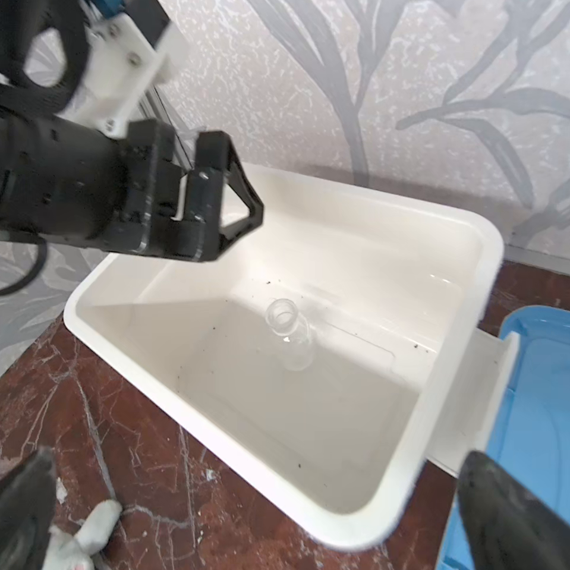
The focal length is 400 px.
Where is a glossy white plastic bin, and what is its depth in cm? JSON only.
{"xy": [386, 264], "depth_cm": 39.0}
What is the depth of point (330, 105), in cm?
52.9
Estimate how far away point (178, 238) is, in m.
0.216
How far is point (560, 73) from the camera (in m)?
0.357
